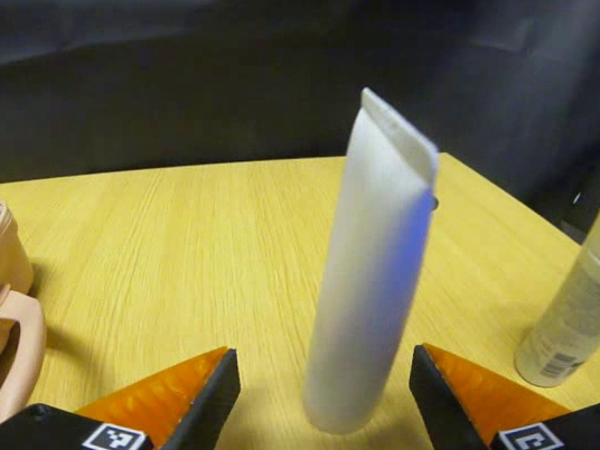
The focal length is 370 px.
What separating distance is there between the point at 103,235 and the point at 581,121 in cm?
76.6

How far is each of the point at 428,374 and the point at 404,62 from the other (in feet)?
1.413

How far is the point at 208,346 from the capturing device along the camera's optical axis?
7.69 inches

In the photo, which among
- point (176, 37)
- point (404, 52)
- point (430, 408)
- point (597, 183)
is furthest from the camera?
point (597, 183)

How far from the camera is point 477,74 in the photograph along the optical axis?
16.97 inches

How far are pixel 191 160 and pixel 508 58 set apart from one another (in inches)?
19.41

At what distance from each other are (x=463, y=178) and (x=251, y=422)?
395 mm

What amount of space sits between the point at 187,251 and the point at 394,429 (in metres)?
0.210

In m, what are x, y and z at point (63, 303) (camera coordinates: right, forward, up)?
(-0.174, 0.215, -0.067)

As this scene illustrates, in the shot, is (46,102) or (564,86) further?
(564,86)

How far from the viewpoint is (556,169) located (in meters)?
0.568

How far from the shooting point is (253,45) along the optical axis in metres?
0.361

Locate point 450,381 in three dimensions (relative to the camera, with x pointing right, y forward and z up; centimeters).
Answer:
(5.1, 10.6, -6.3)

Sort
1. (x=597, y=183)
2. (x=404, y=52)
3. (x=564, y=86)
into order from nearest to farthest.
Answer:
(x=404, y=52) < (x=564, y=86) < (x=597, y=183)

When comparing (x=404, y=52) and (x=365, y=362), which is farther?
(x=404, y=52)

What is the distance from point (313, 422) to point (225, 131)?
380 mm

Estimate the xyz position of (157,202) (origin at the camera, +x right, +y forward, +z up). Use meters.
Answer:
(-0.149, 0.353, 0.026)

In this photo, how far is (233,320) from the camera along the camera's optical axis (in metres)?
0.215

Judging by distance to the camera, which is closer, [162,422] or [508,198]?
[162,422]

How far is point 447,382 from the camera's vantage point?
0.348 ft

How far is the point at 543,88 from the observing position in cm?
46.1

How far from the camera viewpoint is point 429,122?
0.468m

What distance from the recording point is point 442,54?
0.406 metres
